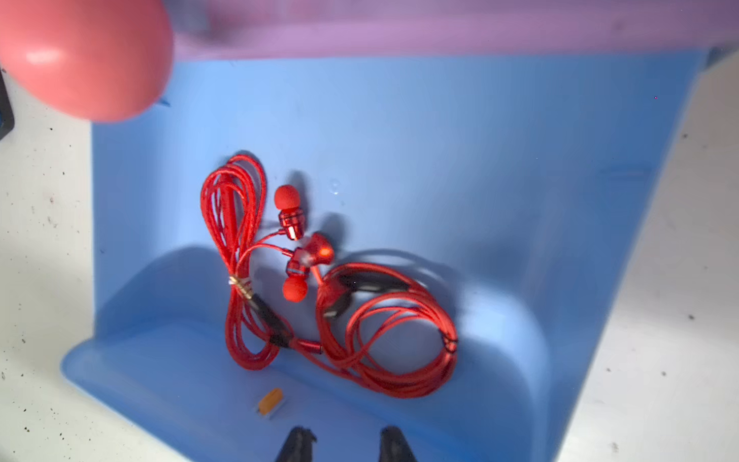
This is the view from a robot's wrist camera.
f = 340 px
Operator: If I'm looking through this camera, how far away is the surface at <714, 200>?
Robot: 12.0 cm.
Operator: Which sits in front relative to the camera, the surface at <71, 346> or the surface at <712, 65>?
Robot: The surface at <712, 65>.
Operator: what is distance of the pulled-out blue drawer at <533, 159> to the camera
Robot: 13.1 cm.
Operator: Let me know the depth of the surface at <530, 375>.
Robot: 14.1 cm.
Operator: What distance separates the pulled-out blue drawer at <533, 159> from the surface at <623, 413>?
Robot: 9.3 cm.
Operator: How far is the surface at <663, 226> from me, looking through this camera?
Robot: 12.4 cm.
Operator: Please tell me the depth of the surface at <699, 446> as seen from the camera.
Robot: 12.7 cm.
